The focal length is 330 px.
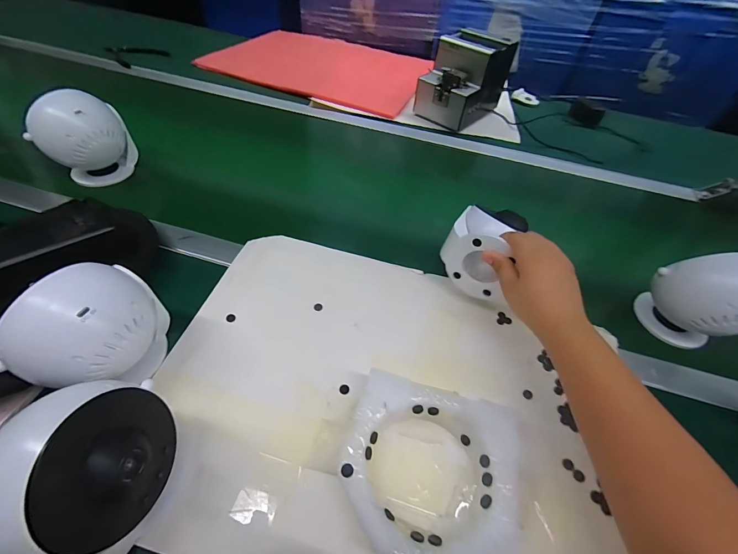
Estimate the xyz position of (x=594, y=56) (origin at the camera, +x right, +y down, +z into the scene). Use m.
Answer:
(0.620, -0.606, 0.917)

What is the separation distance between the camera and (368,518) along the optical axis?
0.847ft

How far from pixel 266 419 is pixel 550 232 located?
1532 mm

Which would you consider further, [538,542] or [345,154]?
[345,154]

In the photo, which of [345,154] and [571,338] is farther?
[345,154]

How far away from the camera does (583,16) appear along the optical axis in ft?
2.80

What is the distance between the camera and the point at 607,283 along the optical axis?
135.5 centimetres

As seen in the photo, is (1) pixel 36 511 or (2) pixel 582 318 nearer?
(1) pixel 36 511

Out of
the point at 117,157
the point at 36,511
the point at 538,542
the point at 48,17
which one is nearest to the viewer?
the point at 36,511

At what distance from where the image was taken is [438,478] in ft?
1.00

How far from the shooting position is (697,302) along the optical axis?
0.38 meters

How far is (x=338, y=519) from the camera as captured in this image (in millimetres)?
279

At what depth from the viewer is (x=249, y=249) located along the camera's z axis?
0.46 metres

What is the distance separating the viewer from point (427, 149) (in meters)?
1.26

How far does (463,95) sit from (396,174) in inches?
26.37

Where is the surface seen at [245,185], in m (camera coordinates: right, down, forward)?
(-0.509, -0.375, 1.367)

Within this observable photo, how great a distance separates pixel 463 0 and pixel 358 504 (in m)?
1.17

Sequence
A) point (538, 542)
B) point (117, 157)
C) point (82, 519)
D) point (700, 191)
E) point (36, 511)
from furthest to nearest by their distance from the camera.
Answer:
point (700, 191), point (117, 157), point (538, 542), point (82, 519), point (36, 511)

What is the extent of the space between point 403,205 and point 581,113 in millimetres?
691

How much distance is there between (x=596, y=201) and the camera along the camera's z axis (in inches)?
51.30

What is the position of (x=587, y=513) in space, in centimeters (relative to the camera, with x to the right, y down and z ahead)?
(19.4, 21.0, 29.6)

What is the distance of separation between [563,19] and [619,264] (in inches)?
34.64

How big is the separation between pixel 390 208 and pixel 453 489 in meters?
1.22
